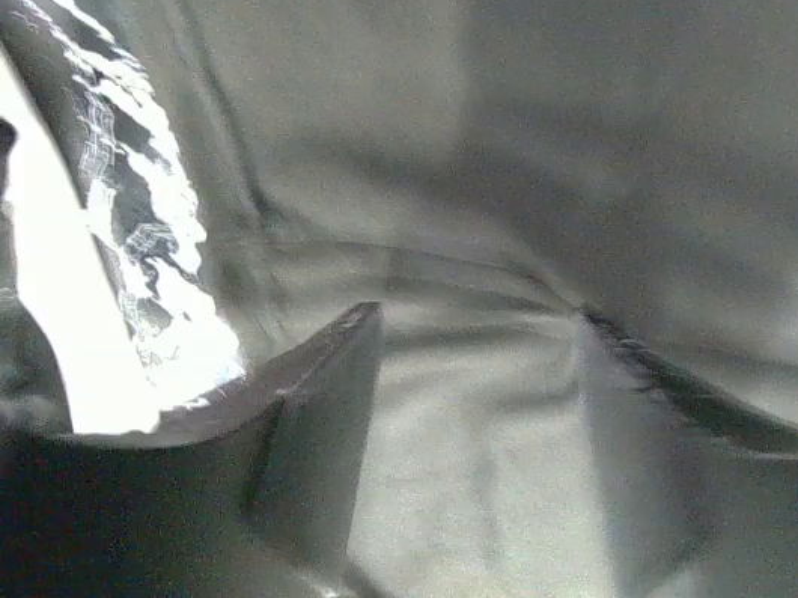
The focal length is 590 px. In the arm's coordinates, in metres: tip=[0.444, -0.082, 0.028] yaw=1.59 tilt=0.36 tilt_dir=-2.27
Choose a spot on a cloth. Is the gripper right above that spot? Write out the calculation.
Cloth: at (603, 101)
Spot straight below the gripper: (488, 290)
Error right in the image ≈ 0.023 m
Error up in the image ≈ 0.058 m
Image right, in the arm's axes = (cos(yaw), sin(yaw)) = (cos(1.59), sin(1.59)) = (-0.019, 1.000)
Image up, in the arm's axes = (-sin(yaw), cos(yaw)) = (-1.000, -0.019)
Move = error right × image right + error up × image up = 0.023 × (-0.019, 1.000) + 0.058 × (-1.000, -0.019) = (-0.058, 0.022) m
Target = tip + move = (0.444, -0.082) + (-0.058, 0.022) = (0.386, -0.060) m
Length of the move = √((-0.058)² + 0.022²) = 0.062 m
Lined up (within 0.02 m)? 0.062 ≥ 0.02, so no
